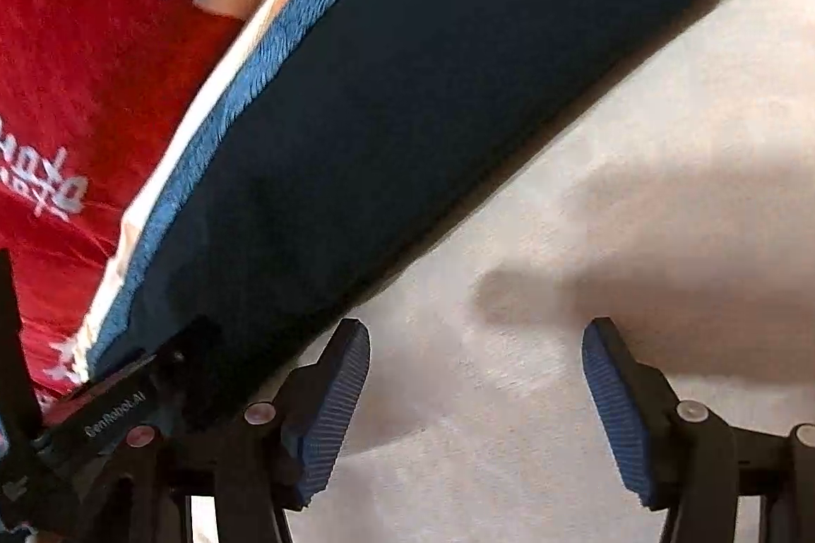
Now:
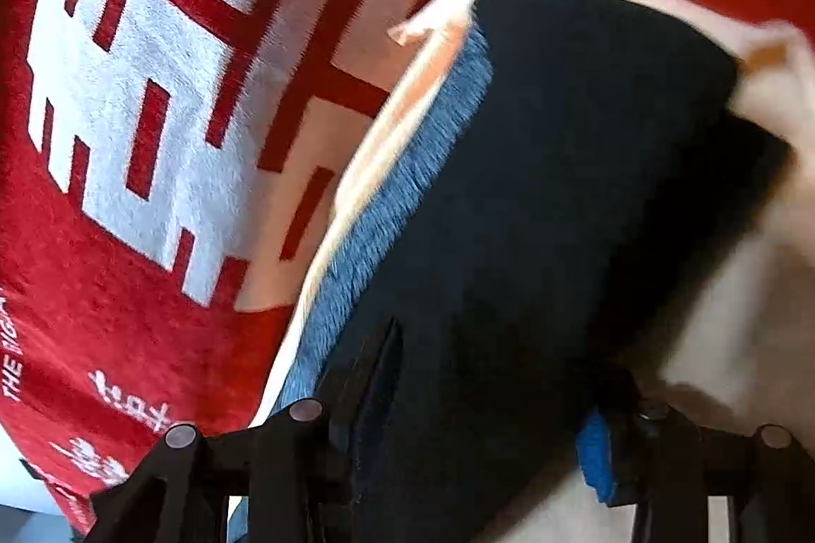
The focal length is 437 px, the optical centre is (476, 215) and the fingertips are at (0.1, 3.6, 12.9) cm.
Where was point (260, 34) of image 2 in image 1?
out of view
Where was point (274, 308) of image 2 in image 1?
[226, 17]
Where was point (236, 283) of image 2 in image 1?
out of view
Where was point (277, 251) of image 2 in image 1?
out of view
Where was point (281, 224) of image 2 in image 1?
out of view
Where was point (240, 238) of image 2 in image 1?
out of view
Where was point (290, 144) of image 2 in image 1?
out of view
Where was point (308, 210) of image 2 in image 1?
out of view
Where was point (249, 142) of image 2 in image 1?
out of view
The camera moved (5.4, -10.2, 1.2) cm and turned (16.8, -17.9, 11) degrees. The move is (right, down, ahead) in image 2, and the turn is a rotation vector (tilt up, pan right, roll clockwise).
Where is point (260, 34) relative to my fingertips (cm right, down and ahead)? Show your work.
Same point in image 1: out of view, so can't triangulate
Depth by eye ≈ 18.8 cm
Right of the camera ≈ -11.0 cm
Down from the camera ≈ -9.1 cm
Offset = (right, down, depth) - fingertips = (-11.0, -9.1, 18.8) - (0.1, 3.6, 12.9) = (-11.1, -12.7, 5.9) cm
Is that point where the fingertips would close? no
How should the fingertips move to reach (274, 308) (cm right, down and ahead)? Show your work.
Same point in image 1: (226, 17)
Lens distortion: too large to triangulate
Depth by eye ≈ 31.1 cm
Right of the camera ≈ -15.8 cm
Down from the camera ≈ 7.3 cm
Offset = (right, down, depth) - fingertips = (-15.8, 7.3, 31.1) - (0.1, 3.6, 12.9) = (-15.9, 3.7, 18.2) cm
Is that point where the fingertips would close? no
